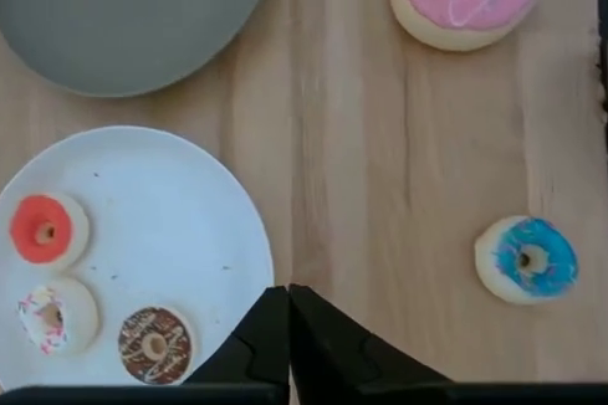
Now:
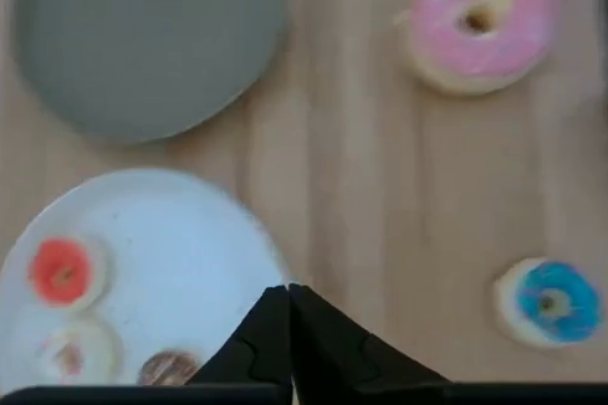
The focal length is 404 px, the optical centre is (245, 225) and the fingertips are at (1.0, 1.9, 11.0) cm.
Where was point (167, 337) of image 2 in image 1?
[149, 293]
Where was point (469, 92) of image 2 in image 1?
[456, 46]
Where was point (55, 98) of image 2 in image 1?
[33, 52]
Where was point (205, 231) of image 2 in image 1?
[187, 190]
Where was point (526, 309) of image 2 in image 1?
[505, 265]
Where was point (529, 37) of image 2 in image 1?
out of view
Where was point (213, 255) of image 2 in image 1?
[195, 214]
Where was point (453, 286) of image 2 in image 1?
[435, 244]
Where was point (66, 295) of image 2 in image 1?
[48, 252]
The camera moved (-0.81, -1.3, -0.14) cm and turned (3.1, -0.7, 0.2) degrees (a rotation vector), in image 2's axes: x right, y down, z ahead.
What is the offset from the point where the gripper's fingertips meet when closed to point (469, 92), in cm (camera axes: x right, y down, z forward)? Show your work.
In image 1: (456, 46)
Lens distortion: small
With the camera's turn undone = (456, 46) rotated by (-3.1, 0.7, -0.2) degrees = (457, 70)
Disparity in y = 70 - 92 = -22 px
Pixels from centre = 70 - 225 = -155 px
Depth = (focal length * move down - pixels from centre * move ahead) / disparity = (404 * (-1.3) - (-155) * (-0.14)) / (-22) = (-525.2 - 21.7) / (-22) = -546.9 / (-22) = 24.9 cm
Right of the camera = (x - centre x) * depth / focal length = (469 - 245) * 24.9 / 404 = 13.8 cm
Down from the camera = (y - centre y) * depth / focal length = (92 - 225) * 24.9 / 404 = -8.2 cm
Offset = (right, down, depth) - fingertips = (13.8, -8.2, 24.9) - (1.0, 1.9, 11.0) = (12.8, -10.1, 13.9) cm
Would the fingertips close on that exact spot? no
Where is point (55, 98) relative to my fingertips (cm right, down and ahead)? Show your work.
In image 1: (33, 52)
Lens distortion: small
With the camera's turn undone = (33, 52) rotated by (-3.1, 0.7, -0.2) degrees = (43, 79)
Disparity in y = 79 - 98 = -19 px
Pixels from centre = 79 - 225 = -146 px
Depth = (focal length * move down - pixels from centre * move ahead) / disparity = (404 * (-1.3) - (-146) * (-0.14)) / (-19) = (-525.2 - 20.44) / (-19) = -545.64 / (-19) = 28.7 cm
Right of the camera ~ -13.7 cm
Down from the camera ~ -9.1 cm
Offset = (right, down, depth) - fingertips = (-13.7, -9.1, 28.7) - (1.0, 1.9, 11.0) = (-14.7, -11.0, 17.7) cm
Would the fingertips close on that exact spot? no
